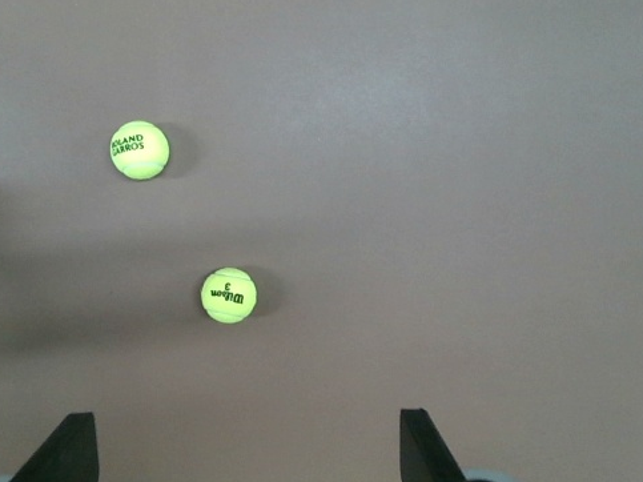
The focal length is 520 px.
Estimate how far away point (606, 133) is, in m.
0.64
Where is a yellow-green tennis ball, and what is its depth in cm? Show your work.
Location: (139, 143)
Edges: (139, 121), (139, 179)
Span in pixels = 179 − 121 = 58 px
Physical span ≈ 6.6 cm
Distance from the camera = focal length × physical span ÷ span in pixels = 520 × 6.6 ÷ 58 = 59.2 cm
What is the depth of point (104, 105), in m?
0.64
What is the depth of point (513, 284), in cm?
67.2
